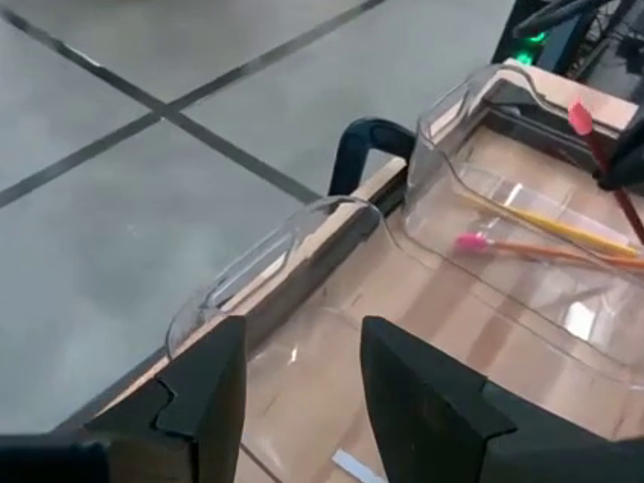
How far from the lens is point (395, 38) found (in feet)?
8.845

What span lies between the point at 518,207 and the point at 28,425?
1188 mm

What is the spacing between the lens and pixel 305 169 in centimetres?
187.8

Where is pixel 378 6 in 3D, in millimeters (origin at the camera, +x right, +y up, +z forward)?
(317, 1364, 2952)

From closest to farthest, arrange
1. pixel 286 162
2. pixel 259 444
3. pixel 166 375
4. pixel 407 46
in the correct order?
pixel 166 375 → pixel 259 444 → pixel 286 162 → pixel 407 46

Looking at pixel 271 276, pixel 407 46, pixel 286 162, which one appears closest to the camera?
pixel 271 276

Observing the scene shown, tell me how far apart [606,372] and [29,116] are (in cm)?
216.4

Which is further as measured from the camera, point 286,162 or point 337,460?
point 286,162

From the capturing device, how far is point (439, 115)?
1.517 feet

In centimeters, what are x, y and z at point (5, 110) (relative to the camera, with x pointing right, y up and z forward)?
(-131.3, 54.6, 191.6)

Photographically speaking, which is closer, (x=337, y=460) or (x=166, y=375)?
(x=166, y=375)

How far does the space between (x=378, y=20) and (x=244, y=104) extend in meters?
1.140

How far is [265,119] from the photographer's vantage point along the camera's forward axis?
6.818 feet

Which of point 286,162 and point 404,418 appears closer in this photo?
point 404,418

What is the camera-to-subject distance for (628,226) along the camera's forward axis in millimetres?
508

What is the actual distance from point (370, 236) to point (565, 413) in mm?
202

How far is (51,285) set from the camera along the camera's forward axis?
1384 mm

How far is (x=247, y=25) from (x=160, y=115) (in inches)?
36.54

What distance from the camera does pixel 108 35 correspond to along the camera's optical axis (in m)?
2.424

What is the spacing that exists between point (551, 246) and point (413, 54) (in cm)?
233.6

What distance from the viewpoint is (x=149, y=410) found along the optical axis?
6.2cm

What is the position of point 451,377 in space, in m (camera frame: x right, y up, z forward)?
(0.020, -0.021, 0.078)

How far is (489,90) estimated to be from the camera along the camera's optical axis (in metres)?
0.612
